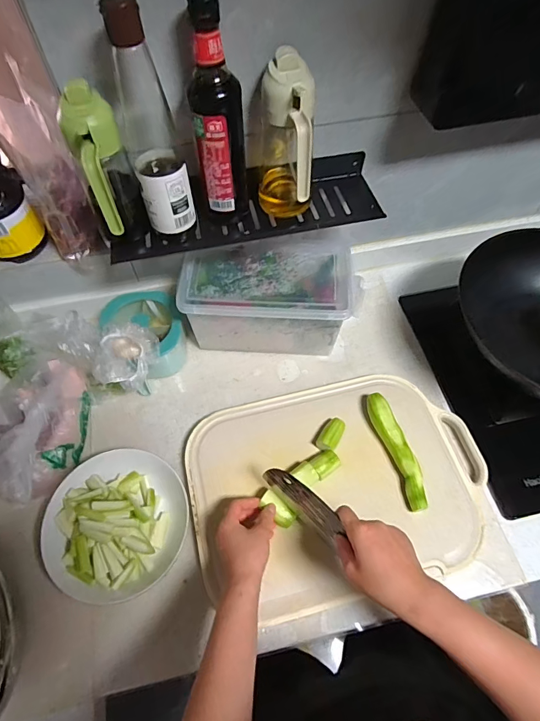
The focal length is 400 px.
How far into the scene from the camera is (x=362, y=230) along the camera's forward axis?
75.3 cm

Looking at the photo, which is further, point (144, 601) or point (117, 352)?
point (117, 352)

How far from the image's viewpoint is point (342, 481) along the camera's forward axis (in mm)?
610

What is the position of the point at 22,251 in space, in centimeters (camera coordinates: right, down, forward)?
(-39.1, -17.2, 62.5)

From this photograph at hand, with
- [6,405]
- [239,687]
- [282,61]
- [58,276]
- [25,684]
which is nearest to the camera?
[239,687]

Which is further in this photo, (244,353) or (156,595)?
(244,353)

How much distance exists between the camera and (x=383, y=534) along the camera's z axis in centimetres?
42.6

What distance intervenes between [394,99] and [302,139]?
173 mm

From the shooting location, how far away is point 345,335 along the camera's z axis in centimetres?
75.6

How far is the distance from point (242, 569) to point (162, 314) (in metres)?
0.45

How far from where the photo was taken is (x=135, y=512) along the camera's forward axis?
56.7 centimetres

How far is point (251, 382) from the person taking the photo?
0.70 meters

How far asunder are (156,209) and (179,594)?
0.52 meters

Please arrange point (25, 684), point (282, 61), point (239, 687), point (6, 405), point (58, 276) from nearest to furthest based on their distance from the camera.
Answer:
point (239, 687) → point (282, 61) → point (25, 684) → point (6, 405) → point (58, 276)

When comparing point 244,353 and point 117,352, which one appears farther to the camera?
point 244,353

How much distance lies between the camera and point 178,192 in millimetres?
505

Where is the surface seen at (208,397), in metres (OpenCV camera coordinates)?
(-0.108, 0.064, 0.693)

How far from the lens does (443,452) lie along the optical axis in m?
0.62

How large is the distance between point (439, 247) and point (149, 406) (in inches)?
25.61

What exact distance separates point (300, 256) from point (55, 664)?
0.67m

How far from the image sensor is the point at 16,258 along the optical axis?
642 mm

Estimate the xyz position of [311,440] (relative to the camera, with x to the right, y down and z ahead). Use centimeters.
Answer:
(6.5, 12.7, 63.5)

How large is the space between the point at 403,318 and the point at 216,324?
0.36 meters
